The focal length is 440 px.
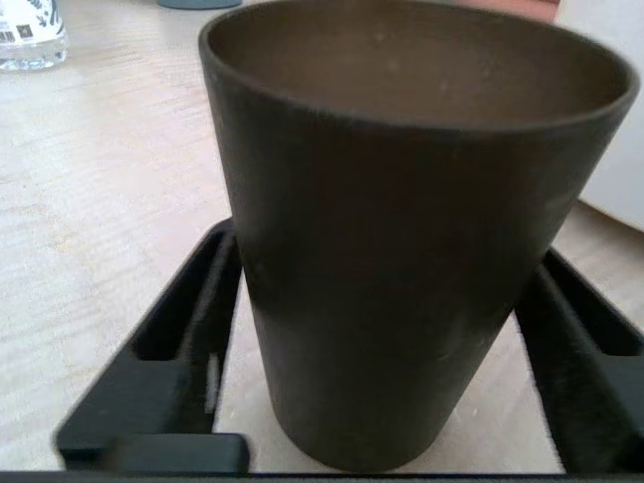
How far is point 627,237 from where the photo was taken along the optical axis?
239 millimetres

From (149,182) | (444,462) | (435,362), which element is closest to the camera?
(435,362)

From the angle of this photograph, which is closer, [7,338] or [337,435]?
[337,435]

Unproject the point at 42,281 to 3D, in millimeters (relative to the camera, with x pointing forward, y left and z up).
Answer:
(201, 128, -18)

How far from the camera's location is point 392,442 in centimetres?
8.8

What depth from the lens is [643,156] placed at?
0.682 ft

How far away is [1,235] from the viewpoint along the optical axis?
225mm

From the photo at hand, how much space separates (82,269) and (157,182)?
81 mm

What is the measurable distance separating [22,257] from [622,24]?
0.308m

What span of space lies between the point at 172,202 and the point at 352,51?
191mm

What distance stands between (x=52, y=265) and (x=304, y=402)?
17.6 centimetres

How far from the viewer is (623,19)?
20.2 cm

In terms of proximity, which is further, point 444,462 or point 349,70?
point 444,462

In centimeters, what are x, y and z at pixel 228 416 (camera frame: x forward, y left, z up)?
(15.1, 3.2, -6.1)

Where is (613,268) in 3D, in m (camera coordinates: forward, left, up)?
(0.217, -0.148, -0.014)

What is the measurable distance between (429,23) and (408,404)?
7.1cm

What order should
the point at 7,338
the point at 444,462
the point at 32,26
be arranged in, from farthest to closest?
the point at 32,26, the point at 7,338, the point at 444,462

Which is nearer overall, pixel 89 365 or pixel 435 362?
pixel 435 362

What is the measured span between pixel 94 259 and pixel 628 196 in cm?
26.9

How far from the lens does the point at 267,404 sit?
156 mm

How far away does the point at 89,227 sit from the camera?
9.20 inches

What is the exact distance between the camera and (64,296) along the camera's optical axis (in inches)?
7.62

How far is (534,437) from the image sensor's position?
0.145m
